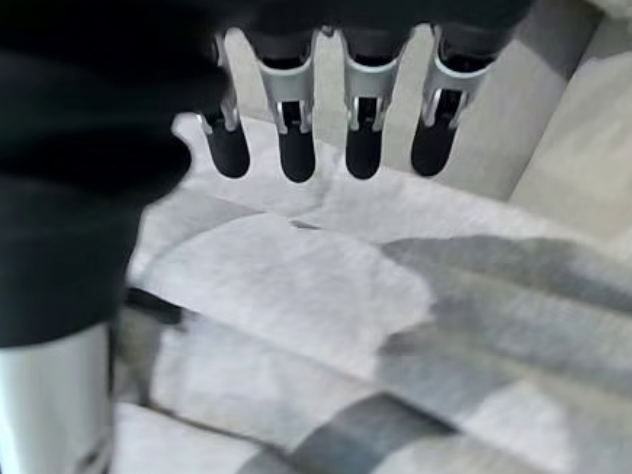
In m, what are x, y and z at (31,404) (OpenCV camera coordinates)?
(-0.037, 0.022, 0.059)

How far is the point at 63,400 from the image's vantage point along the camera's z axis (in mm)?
61

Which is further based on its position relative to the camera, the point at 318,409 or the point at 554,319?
the point at 554,319

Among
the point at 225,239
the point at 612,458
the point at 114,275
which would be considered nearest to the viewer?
the point at 114,275

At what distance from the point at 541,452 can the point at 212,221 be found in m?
0.147

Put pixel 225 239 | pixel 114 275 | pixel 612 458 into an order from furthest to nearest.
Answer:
1. pixel 225 239
2. pixel 612 458
3. pixel 114 275

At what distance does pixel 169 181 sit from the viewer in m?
0.060

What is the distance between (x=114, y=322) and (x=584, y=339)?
0.169 m

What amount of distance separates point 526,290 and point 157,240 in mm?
153

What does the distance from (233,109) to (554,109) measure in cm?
38.5

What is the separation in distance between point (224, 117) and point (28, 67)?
0.363ft

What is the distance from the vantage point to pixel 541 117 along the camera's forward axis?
0.435 m

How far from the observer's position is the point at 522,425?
5.45 inches

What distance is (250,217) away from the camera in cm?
20.4

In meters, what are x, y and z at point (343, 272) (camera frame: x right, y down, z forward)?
(0.011, 0.015, 0.186)

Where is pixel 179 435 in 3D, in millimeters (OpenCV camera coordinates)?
(-43, 63, 142)

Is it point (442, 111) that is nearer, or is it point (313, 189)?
point (442, 111)

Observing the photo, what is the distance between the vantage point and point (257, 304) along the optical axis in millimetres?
170

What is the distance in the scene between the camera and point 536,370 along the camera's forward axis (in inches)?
6.26

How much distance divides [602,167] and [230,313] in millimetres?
301

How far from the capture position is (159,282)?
179 mm

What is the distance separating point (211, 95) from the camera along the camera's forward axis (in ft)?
0.203
